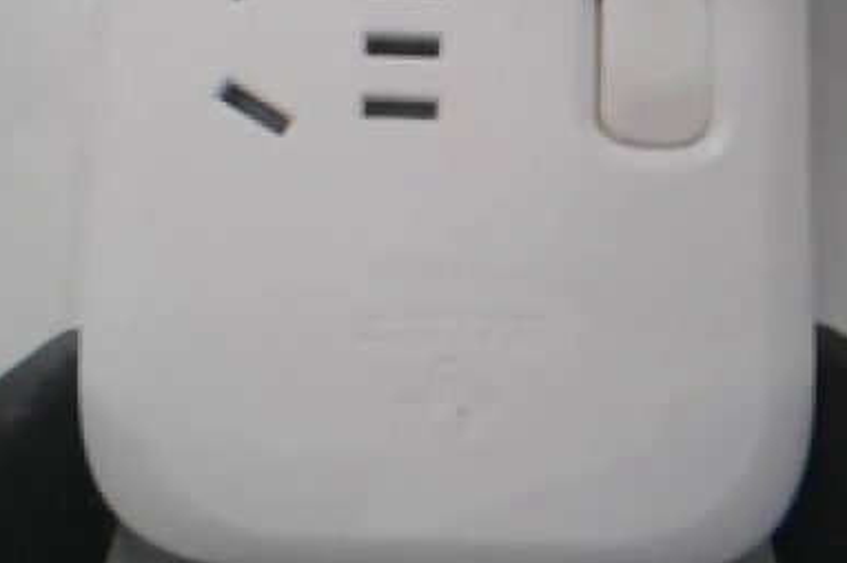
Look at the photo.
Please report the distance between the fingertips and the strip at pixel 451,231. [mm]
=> 31
